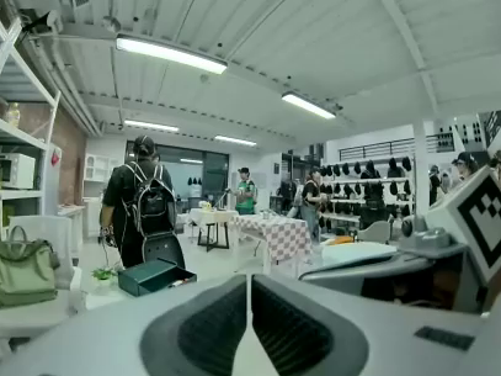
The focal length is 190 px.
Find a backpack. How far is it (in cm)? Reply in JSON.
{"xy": [152, 210], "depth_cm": 132.9}
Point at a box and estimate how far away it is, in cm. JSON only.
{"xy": [145, 277], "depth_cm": 65.3}
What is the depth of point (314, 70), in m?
2.318
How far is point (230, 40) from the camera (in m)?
1.859
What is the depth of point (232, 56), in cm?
209.0
